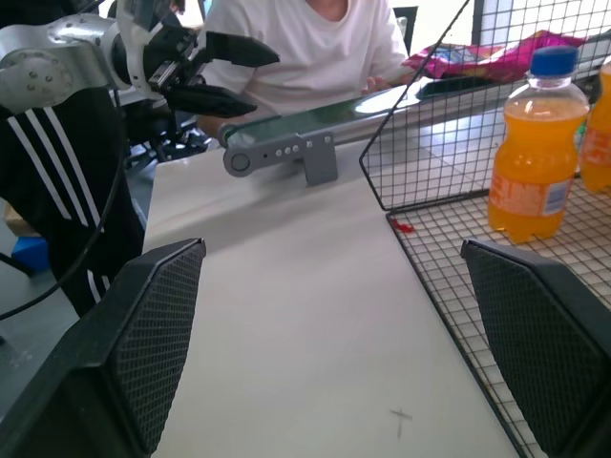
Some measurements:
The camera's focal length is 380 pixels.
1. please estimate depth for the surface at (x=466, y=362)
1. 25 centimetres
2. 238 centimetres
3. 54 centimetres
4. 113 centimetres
1
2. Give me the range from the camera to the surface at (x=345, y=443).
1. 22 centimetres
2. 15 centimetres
1
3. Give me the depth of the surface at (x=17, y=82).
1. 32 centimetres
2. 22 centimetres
1
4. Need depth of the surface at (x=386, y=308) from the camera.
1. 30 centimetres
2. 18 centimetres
1
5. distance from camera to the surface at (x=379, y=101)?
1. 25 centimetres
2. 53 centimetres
2
